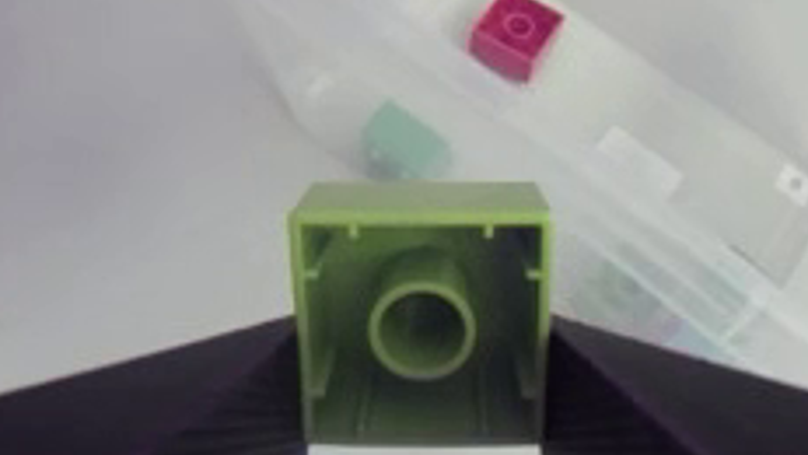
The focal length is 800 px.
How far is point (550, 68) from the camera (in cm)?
37.4
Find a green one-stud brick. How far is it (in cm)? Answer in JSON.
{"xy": [421, 253], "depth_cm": 9.7}
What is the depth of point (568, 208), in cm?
16.5
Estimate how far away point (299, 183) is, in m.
0.35
